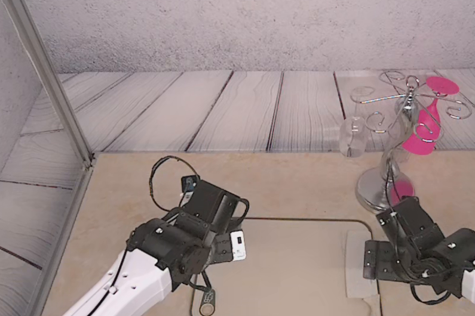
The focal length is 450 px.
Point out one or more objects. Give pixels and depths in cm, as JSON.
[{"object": "pink plastic cup", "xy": [429, 124], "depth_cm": 102.6}, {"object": "clear plastic cup", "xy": [352, 135], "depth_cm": 108.7}]
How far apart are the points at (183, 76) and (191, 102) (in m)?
0.08
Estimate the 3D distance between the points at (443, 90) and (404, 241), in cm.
47.5
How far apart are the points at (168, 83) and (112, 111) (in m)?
0.18
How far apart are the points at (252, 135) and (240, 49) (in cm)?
25.5
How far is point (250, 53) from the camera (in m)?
1.05
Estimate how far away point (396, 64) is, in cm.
106.3
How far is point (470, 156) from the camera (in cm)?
124.6
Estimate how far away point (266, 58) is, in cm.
106.0
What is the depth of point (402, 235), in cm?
65.5
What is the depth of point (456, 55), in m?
1.05
